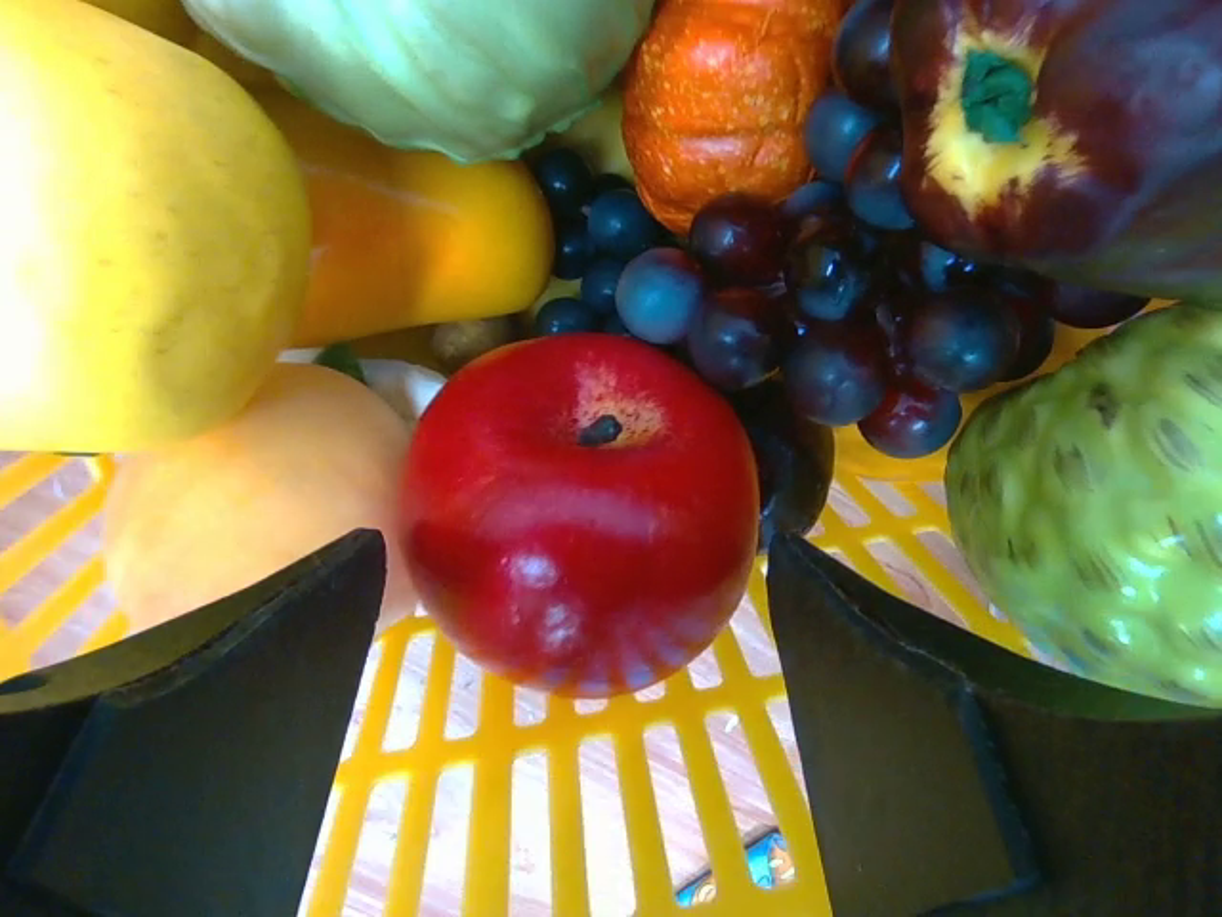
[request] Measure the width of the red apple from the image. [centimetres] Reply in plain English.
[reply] 7.2cm wide.
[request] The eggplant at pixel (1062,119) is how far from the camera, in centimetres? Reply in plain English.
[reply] It's roughly 8.8cm from the lens.
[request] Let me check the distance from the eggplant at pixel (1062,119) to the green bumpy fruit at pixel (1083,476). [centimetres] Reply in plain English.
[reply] Roughly 5.7cm.
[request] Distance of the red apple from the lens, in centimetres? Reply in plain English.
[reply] The red apple sits about 13.8cm away.
